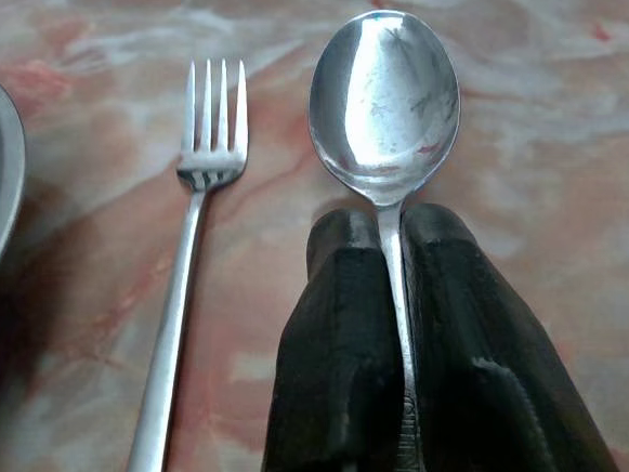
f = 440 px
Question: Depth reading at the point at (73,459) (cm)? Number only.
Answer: 9.6

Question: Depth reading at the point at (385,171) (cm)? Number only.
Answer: 12.3

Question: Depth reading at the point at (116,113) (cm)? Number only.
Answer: 17.1

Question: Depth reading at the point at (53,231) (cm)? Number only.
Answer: 13.5

